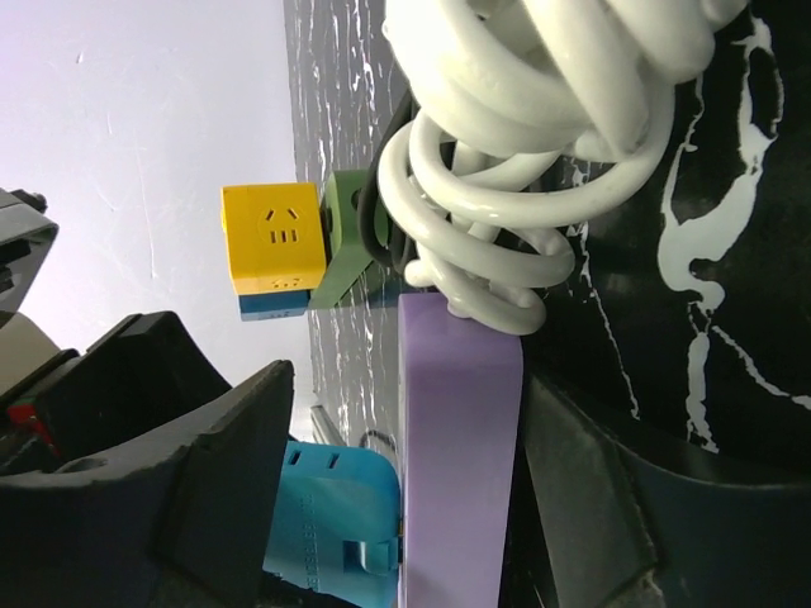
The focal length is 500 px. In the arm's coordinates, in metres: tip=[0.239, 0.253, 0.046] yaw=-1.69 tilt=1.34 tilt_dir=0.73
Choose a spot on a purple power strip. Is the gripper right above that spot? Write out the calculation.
Purple power strip: at (460, 366)
Going straight down, the gripper lands at: (404, 373)
Offset right in the image ≈ 0.025 m
Offset up in the image ≈ 0.009 m
Image right, in the arm's axes = (cos(yaw), sin(yaw)) = (cos(-1.69), sin(-1.69)) = (-0.119, -0.993)
Image up, in the arm's axes = (-sin(yaw), cos(yaw)) = (0.993, -0.119)
Move = offset right · image right + offset up · image up = 0.025 · (-0.119, -0.993) + 0.009 · (0.993, -0.119) = (0.006, -0.026) m
Goal = tip + move = (0.239, 0.253) + (0.006, -0.026) = (0.245, 0.227) m
Distance to move = √(0.006² + (-0.026)²) = 0.027 m
Lined up (within 0.02 m)? 0.027 ≥ 0.02, so no
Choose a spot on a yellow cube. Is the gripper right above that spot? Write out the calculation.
Yellow cube: at (271, 222)
Going straight down, the gripper lands at: (404, 373)
Offset right in the image ≈ -0.186 m
Offset up in the image ≈ 0.045 m
Image right, in the arm's axes = (cos(yaw), sin(yaw)) = (cos(-1.69), sin(-1.69)) = (-0.119, -0.993)
Image up, in the arm's axes = (-sin(yaw), cos(yaw)) = (0.993, -0.119)
Move = offset right · image right + offset up · image up = -0.186 · (-0.119, -0.993) + 0.045 · (0.993, -0.119) = (0.067, 0.179) m
Goal = tip + move = (0.239, 0.253) + (0.067, 0.179) = (0.306, 0.432) m
Distance to move = √(0.067² + 0.179²) = 0.191 m
Lined up (within 0.02 m)? 0.191 ≥ 0.02, so no
